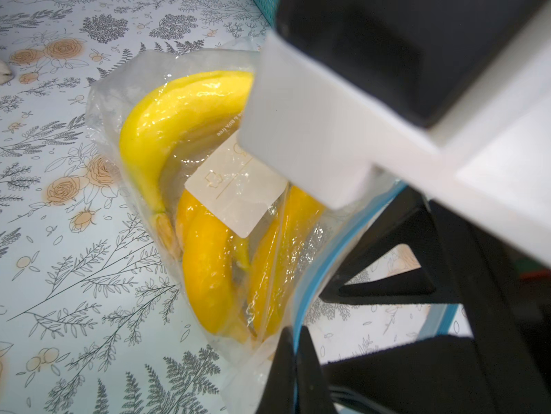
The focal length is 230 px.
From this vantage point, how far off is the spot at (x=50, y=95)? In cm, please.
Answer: About 28.3cm from the camera.
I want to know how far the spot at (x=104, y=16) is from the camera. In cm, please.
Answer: I'd estimate 35.0cm.
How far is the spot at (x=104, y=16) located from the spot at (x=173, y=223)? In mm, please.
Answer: 359mm
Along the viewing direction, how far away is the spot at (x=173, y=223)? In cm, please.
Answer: Its depth is about 18.0cm.
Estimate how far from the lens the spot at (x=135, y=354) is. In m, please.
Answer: That's 0.184m.
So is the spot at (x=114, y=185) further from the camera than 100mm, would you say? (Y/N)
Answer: Y
